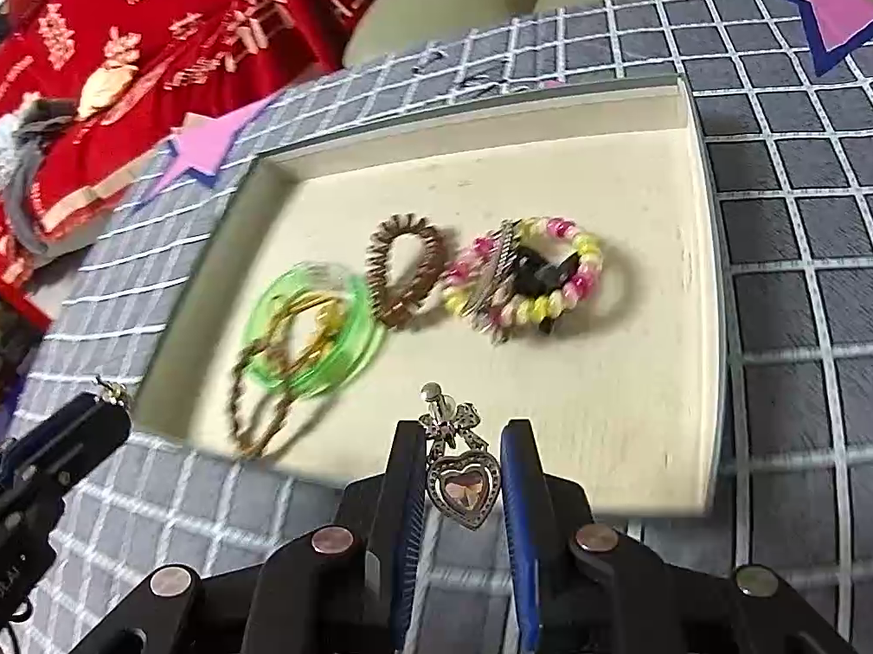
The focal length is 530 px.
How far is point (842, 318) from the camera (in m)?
0.18
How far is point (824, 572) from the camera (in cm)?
13.3
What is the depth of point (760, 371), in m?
0.18
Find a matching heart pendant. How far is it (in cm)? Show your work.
Position in the image: (465, 481)
Edges: (445, 514), (484, 451)
Apparent size = sqrt((484 - 445)^2 + (514 - 451)^2) = 74 px
True size: about 1.8 cm
Distance = focal length * true size / apparent size = 530 * 1.8 / 74 = 12.9 cm
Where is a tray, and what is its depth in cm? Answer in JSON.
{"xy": [619, 395], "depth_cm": 19.8}
